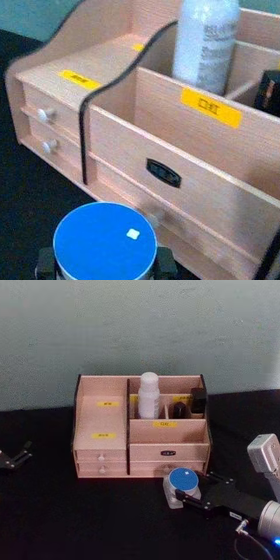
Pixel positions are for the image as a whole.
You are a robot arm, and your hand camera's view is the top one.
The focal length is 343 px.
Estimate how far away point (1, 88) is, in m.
0.501
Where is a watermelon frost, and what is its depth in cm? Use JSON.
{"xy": [102, 248], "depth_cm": 15.2}
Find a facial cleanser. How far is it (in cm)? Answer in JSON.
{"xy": [209, 22], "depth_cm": 24.3}
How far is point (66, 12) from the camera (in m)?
0.584
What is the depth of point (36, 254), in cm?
27.1
